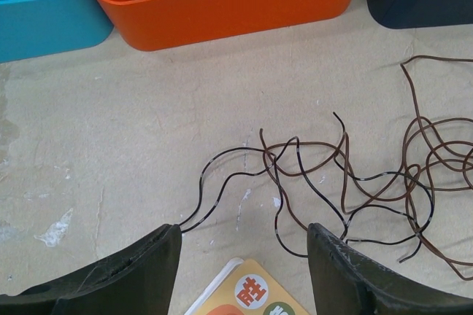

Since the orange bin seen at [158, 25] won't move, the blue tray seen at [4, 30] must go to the right in the image to meet it.
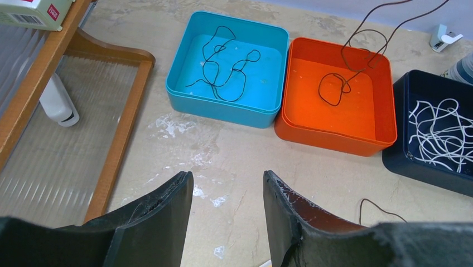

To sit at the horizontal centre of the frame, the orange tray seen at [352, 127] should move left.
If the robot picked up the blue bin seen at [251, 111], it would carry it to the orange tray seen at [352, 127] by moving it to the right in the frame.
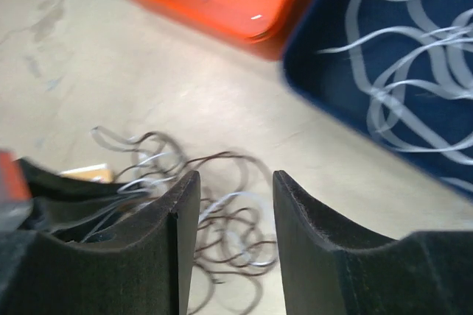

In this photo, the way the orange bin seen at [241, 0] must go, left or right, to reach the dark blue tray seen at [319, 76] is right.
